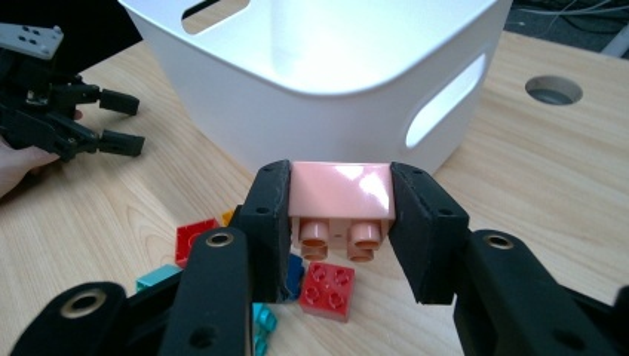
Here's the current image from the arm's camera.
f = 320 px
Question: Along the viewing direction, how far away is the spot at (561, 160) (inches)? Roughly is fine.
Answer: 11

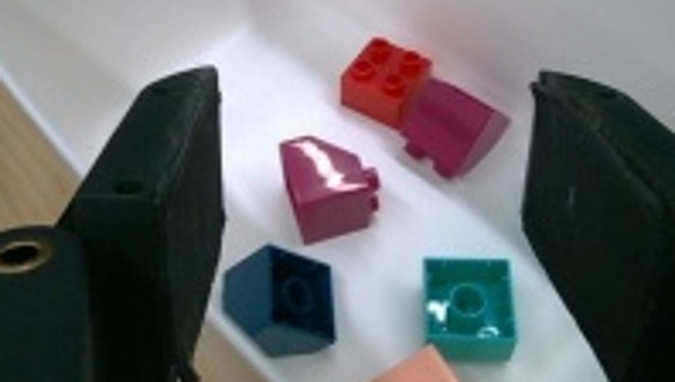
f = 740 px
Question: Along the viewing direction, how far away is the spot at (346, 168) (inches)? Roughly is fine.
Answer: 12

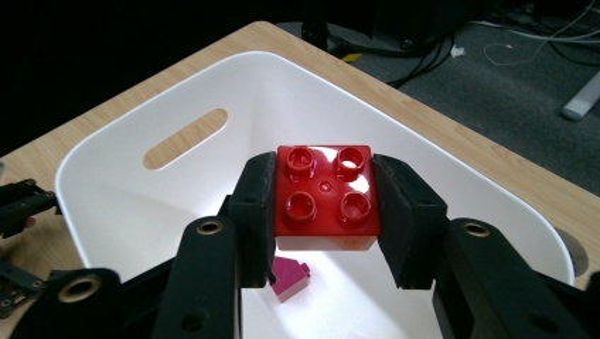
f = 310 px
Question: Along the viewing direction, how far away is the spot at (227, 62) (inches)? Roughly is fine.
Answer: 10

